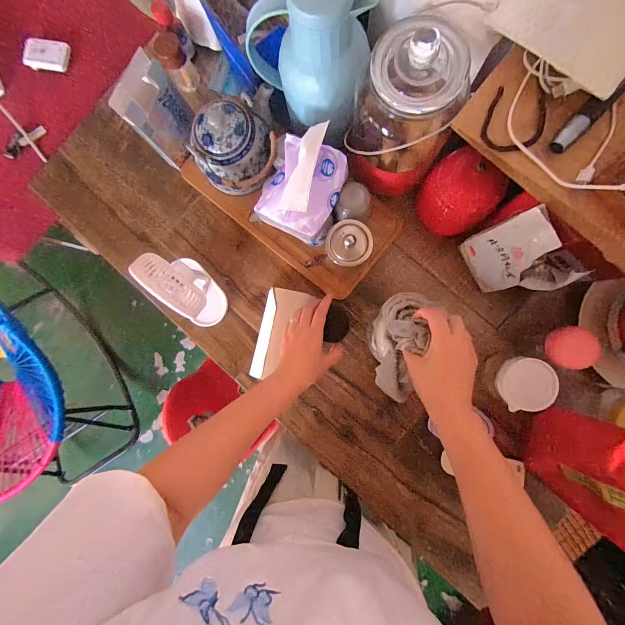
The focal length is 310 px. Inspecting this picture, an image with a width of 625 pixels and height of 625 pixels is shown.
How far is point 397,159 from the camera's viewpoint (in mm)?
480

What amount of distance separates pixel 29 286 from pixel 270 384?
1409mm

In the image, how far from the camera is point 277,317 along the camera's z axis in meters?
0.57

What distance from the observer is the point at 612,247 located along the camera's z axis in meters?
0.37

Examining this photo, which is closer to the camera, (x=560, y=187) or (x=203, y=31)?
(x=560, y=187)

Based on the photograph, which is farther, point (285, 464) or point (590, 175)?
point (285, 464)

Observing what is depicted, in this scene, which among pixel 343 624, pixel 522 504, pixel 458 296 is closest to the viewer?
pixel 343 624

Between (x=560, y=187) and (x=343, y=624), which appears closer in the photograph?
(x=343, y=624)

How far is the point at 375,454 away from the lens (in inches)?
23.22

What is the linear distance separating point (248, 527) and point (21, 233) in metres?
1.42

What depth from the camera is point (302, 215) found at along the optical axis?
0.45 m

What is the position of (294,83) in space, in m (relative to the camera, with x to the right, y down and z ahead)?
(-0.026, -0.347, 0.464)

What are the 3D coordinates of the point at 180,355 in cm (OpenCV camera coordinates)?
(-59.2, 19.3, 139.8)

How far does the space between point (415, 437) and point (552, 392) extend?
23.1cm

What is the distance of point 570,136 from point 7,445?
1.63m

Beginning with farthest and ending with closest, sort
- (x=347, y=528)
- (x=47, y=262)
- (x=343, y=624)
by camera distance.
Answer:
(x=47, y=262), (x=347, y=528), (x=343, y=624)

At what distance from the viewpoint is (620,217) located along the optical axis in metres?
0.34

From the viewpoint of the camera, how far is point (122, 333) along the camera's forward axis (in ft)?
4.77

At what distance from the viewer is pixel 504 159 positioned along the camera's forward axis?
373 millimetres

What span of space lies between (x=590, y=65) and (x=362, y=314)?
42.8cm

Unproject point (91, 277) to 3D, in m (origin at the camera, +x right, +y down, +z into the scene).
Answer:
(-1.003, -0.162, 1.411)

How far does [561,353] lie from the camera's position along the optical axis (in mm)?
472

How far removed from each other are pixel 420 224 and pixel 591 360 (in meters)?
0.34
